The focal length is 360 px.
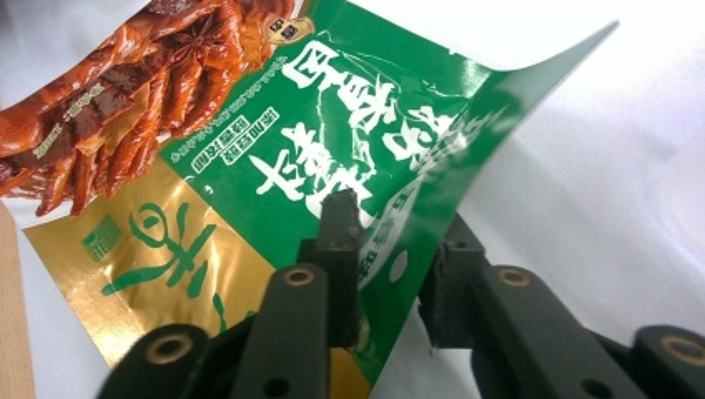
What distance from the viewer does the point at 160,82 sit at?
0.159 meters

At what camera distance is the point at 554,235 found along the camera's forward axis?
121 millimetres

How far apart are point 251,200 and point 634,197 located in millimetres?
131

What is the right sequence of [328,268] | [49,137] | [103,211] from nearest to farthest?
[328,268], [103,211], [49,137]

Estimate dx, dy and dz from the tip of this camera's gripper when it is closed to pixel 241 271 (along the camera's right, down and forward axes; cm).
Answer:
(-4.5, 1.7, 0.5)

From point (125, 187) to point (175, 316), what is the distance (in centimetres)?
5.7

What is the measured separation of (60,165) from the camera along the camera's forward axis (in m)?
0.154

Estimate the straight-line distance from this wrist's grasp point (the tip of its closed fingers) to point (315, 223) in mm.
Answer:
22

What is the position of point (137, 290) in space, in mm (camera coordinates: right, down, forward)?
(-75, 32, 125)

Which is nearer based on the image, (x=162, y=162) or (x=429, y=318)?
(x=429, y=318)

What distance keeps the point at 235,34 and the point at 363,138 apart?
0.275 ft

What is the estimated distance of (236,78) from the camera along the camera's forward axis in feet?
0.492

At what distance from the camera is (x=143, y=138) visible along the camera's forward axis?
145 millimetres

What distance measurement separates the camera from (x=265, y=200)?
4.91 inches

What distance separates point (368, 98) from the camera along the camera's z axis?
5.28 inches

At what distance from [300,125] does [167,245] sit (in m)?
0.064

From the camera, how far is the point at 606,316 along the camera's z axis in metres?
0.108

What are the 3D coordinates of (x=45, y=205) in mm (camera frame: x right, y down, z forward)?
(-126, 3, 148)

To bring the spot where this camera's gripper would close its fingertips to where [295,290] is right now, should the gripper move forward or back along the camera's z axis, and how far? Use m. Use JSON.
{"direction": "back", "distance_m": 0.046}

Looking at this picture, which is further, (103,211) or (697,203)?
(103,211)

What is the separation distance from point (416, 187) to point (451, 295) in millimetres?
30

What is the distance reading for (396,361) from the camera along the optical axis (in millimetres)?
111

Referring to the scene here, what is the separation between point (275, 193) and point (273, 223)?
1.1 cm

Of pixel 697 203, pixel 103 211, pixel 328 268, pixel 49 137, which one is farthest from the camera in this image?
pixel 49 137

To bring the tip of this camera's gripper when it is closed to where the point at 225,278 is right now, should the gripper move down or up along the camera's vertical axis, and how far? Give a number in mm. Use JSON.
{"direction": "down", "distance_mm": 20}

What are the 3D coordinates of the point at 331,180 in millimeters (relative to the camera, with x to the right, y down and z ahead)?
(-7, -6, 125)
